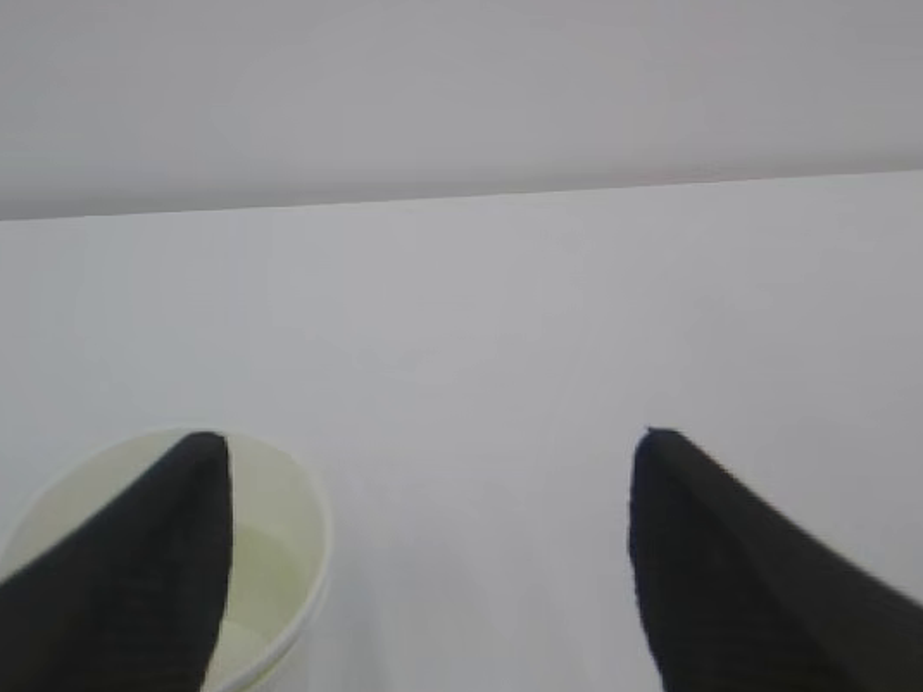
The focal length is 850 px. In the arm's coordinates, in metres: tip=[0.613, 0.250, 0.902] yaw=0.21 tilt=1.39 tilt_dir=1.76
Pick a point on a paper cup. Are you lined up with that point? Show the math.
Paper cup: pixel (287, 558)
Going straight down, the gripper lands: below the image
Offset right in the image: about -0.027 m
Offset up in the image: about 0.056 m
Image right, in the arm's axes = (cos(yaw), sin(yaw)) = (cos(0.21), sin(0.21)) = (0.978, 0.208)
Image up, in the arm's axes = (-sin(yaw), cos(yaw)) = (-0.208, 0.978)
Move = offset right * image right + offset up * image up = -0.027 * (0.978, 0.208) + 0.056 * (-0.208, 0.978) = (-0.038, 0.049) m
Goal = tip + move = (0.613, 0.250) + (-0.038, 0.049) = (0.575, 0.299) m
Distance to move = sqrt((-0.038)^2 + 0.049^2) = 0.062 m
Lined up (within 0.02 m)? 0.062 >= 0.02, so no
